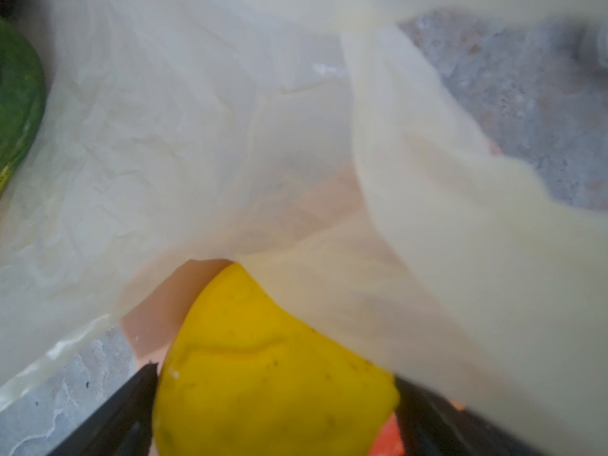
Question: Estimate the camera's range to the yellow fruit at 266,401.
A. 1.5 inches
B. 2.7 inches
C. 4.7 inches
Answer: B. 2.7 inches

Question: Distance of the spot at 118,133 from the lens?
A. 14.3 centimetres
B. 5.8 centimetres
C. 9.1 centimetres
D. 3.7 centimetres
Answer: A. 14.3 centimetres

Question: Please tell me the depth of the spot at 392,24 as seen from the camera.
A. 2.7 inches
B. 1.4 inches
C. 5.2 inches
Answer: C. 5.2 inches

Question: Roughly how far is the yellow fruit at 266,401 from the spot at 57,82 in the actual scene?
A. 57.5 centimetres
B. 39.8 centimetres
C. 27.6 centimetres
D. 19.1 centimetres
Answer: D. 19.1 centimetres

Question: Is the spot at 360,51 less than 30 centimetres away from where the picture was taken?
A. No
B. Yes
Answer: B. Yes

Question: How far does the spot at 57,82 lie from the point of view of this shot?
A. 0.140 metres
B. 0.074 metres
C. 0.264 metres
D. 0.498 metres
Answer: A. 0.140 metres

